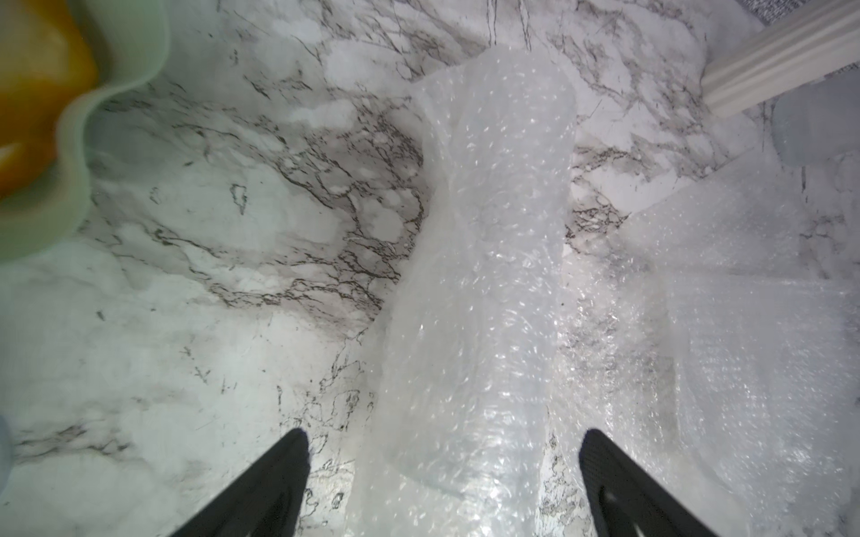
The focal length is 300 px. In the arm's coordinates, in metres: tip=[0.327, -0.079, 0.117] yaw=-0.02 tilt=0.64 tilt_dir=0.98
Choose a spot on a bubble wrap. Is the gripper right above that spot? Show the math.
Bubble wrap: at (449, 461)
Going straight down, the gripper lands at: (379, 366)
Gap right in the image ≈ 0.015 m
Gap up in the image ≈ -0.021 m
Image right, in the arm's axes = (cos(yaw), sin(yaw)) = (cos(-0.02), sin(-0.02)) = (1.000, -0.020)
Image up, in the arm's axes = (-sin(yaw), cos(yaw)) = (0.020, 1.000)
Move = gap right * image right + gap up * image up = 0.015 * (1.000, -0.020) + (-0.021) * (0.020, 1.000) = (0.015, -0.021) m
Target = tip + move = (0.327, -0.079) + (0.015, -0.021) = (0.342, -0.100) m
Distance to move = sqrt(0.015^2 + (-0.021)^2) = 0.026 m
Lined up (within 0.02 m)? 0.026 >= 0.02, so no
